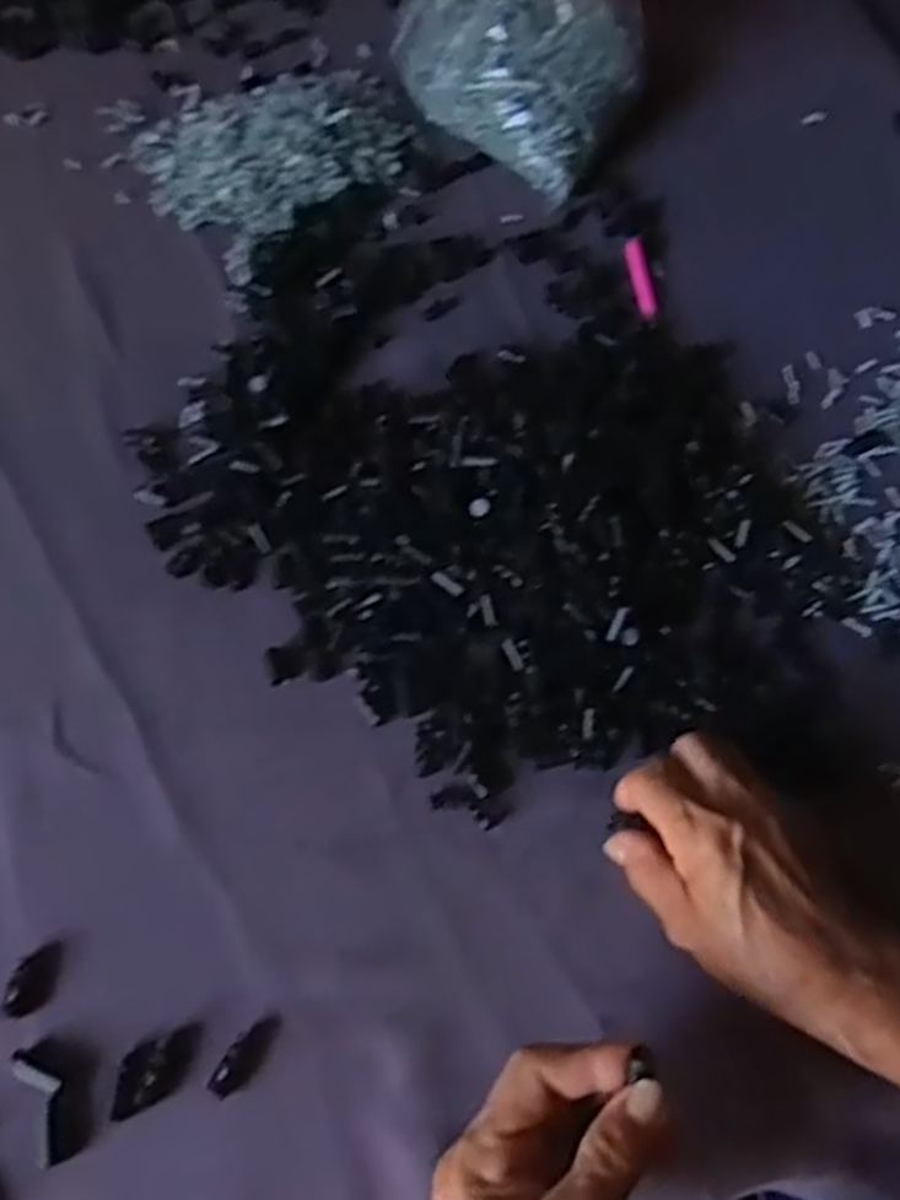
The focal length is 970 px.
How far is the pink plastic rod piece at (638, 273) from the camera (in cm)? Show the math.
Edges: (631, 237), (650, 319)
Real size ≈ 5.5 cm
Size in pixels = sqrt((650 - 631)^2 + (319 - 237)^2) = 84 px
Distance = focal length * real size / size in pixels = 970 * 5.5 / 84 = 63.5 cm
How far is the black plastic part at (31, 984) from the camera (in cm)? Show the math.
Edges: (47, 942), (16, 1018)
Real size ≈ 3.4 cm
Size in pixels = sqrt((47 - 16)^2 + (1018 - 942)^2) = 82 px
Distance = focal length * real size / size in pixels = 970 * 3.4 / 82 = 40.2 cm
